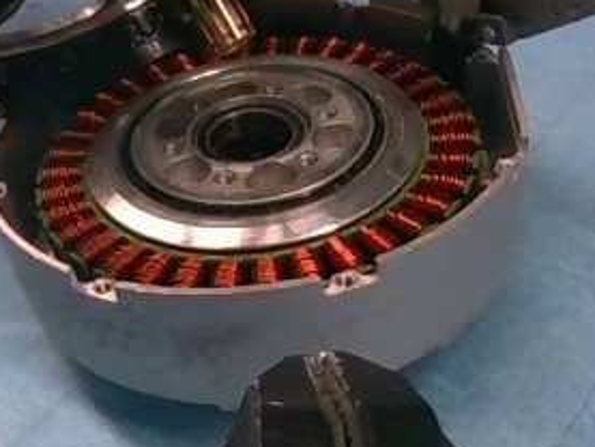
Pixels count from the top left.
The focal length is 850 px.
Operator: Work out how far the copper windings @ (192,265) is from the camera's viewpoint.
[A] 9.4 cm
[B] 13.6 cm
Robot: B
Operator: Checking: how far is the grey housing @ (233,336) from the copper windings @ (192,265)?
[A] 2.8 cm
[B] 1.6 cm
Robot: B
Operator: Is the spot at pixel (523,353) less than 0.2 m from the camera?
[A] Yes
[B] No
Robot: A
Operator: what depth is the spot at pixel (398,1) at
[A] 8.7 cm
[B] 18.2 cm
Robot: B
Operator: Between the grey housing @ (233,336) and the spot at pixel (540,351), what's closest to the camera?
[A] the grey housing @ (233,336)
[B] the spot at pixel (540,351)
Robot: A
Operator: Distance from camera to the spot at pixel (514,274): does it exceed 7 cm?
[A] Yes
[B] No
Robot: A
